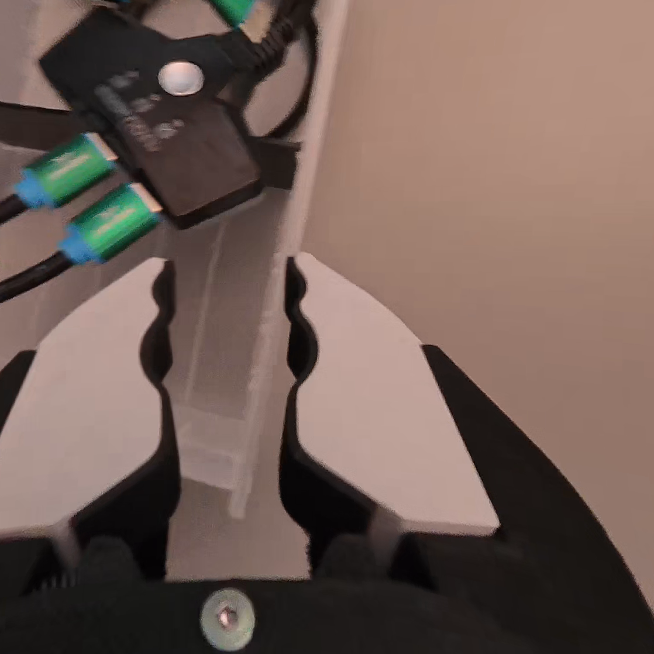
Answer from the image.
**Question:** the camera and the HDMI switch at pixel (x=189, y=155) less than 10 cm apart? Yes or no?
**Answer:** No.

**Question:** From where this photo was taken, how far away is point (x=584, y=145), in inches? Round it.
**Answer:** The camera is 10 in from point (x=584, y=145).

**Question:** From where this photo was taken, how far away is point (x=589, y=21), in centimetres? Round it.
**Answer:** It's 25 cm away.

